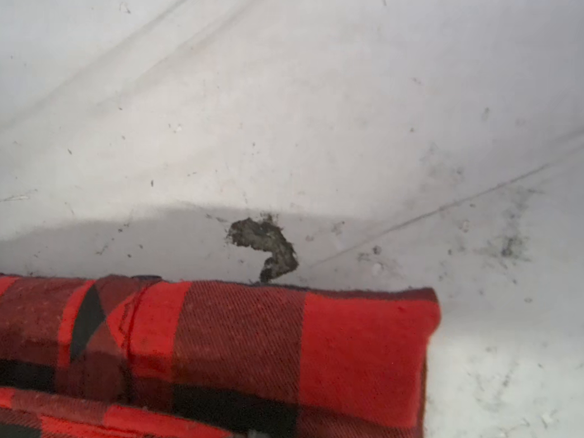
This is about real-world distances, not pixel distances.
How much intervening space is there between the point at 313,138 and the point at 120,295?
0.095 metres

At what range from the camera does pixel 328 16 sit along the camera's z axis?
160 mm

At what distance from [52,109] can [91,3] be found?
2.08 inches

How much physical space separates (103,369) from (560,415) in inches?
6.22

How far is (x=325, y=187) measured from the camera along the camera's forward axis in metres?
0.155

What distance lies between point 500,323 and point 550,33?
95 millimetres

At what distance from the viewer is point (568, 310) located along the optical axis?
140 millimetres

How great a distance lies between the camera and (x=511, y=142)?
146 mm

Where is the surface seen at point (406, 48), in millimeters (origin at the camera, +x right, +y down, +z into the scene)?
(42, -60, 154)

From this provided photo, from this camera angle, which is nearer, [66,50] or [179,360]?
[179,360]

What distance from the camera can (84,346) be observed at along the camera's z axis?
0.126 meters

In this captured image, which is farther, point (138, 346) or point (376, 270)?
point (376, 270)

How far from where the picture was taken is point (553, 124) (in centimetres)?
14.5

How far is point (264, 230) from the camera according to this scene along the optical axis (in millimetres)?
158

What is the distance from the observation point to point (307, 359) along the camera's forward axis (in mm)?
114

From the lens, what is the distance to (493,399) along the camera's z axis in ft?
0.463

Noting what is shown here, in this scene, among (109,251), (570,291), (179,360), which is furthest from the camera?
(109,251)

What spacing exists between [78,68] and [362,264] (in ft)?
0.529

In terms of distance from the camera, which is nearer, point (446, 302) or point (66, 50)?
point (446, 302)

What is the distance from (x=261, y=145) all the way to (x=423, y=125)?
2.45 inches

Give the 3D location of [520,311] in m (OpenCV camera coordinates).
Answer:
(0.078, 0.031, 0.142)

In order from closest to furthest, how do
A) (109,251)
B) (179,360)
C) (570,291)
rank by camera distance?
1. (179,360)
2. (570,291)
3. (109,251)

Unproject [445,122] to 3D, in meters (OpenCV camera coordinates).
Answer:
(0.055, -0.033, 0.150)
